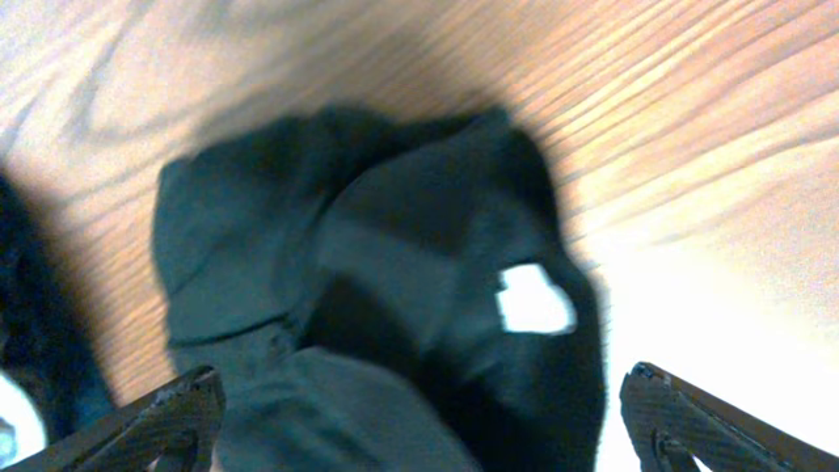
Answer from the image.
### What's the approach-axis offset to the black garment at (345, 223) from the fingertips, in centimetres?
13.5

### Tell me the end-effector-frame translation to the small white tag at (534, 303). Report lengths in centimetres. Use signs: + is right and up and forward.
(5.9, -5.8, 11.5)

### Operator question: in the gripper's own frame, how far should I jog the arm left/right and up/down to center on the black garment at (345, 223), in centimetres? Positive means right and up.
(-4.1, -2.1)

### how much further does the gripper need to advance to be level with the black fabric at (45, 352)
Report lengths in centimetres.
12.1

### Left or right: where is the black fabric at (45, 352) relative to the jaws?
left

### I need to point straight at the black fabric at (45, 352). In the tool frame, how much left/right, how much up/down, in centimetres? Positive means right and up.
(-22.2, -9.8)

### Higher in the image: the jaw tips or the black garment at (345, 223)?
the black garment at (345, 223)

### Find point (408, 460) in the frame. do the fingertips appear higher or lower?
higher

